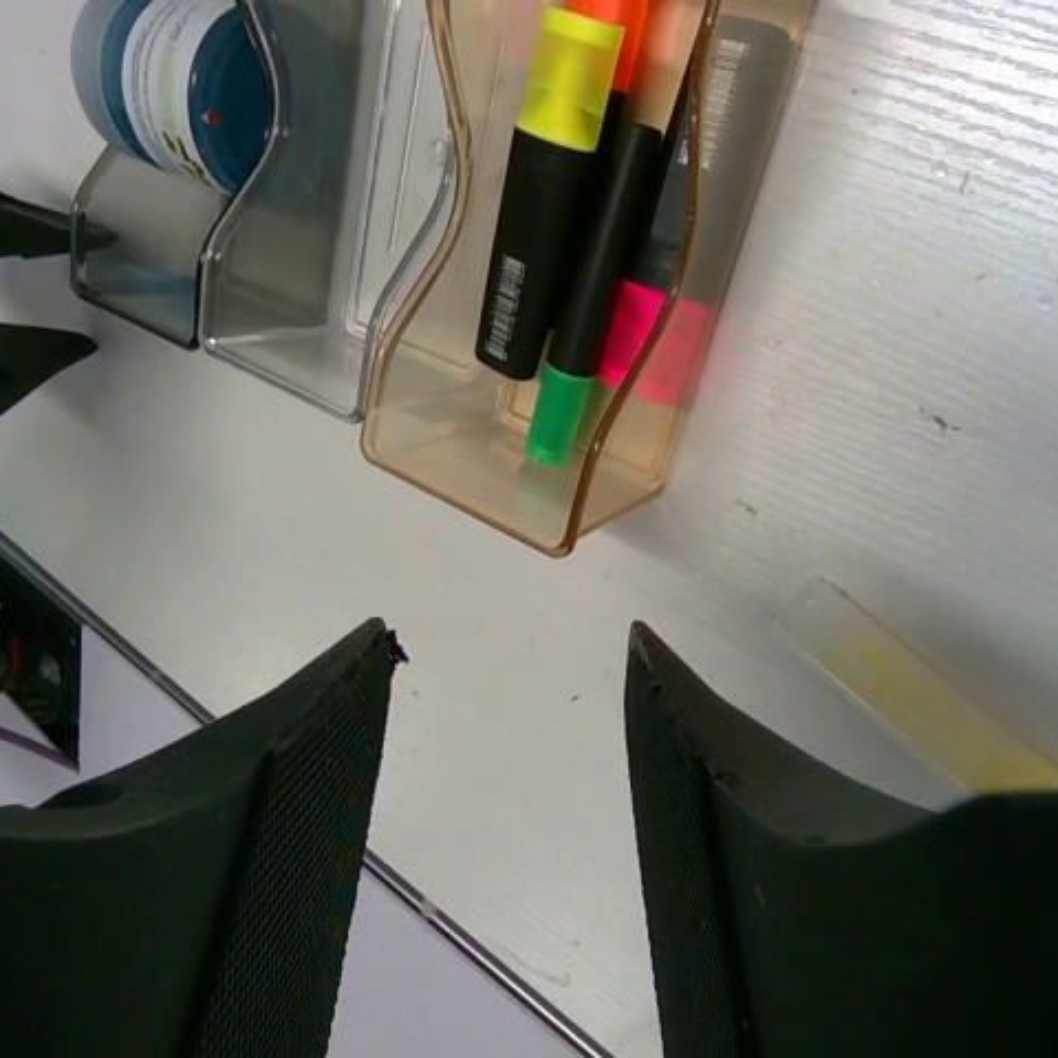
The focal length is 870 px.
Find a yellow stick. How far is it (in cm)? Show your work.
Position in the image: (918, 708)
Edge pixels: (897, 738), (945, 678)
Apparent size = √((945 − 897)² + (738 − 678)²) = 77 px
Physical size ≈ 2.3 cm
Distance from the camera = focal length × physical size ÷ apparent size = 870 × 2.3 ÷ 77 = 26.0 cm
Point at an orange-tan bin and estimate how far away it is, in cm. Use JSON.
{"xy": [501, 474], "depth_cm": 27.3}
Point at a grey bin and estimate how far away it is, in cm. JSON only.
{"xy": [135, 300], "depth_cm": 33.0}
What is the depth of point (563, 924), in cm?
36.2
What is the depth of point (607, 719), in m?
0.322
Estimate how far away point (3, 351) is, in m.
0.409
